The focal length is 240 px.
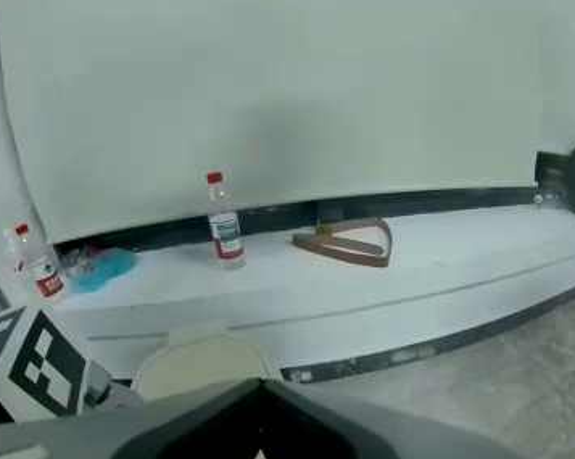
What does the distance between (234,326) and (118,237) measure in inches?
20.58

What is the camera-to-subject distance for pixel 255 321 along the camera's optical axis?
1.694ft

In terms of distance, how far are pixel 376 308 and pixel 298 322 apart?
192 millimetres

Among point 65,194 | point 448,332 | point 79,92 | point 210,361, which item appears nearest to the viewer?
point 210,361

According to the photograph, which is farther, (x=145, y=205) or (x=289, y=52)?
(x=145, y=205)

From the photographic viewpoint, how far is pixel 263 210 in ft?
2.43

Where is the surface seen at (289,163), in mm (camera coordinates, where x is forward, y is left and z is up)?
(599, -5, 164)

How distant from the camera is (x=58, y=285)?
463 mm

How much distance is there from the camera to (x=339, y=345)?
1.925ft

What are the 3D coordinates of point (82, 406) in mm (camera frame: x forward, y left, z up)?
(94, 125, -106)

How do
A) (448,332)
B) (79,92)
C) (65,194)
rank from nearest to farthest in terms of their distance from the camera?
(79,92)
(65,194)
(448,332)

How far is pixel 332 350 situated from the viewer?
1.938 feet

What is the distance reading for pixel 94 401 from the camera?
0.362ft

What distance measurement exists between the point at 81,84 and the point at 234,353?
710 mm

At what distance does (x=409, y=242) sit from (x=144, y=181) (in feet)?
2.33

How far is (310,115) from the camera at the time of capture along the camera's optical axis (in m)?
0.56

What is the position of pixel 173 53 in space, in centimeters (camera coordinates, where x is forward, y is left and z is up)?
(46.6, 24.8, 40.9)

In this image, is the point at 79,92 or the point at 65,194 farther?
the point at 65,194

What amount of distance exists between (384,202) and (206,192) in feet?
1.82

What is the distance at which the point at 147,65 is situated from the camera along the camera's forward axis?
463 mm

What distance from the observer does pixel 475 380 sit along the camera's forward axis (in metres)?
0.58

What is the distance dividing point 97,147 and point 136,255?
0.35m

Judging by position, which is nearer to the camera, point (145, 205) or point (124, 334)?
point (124, 334)
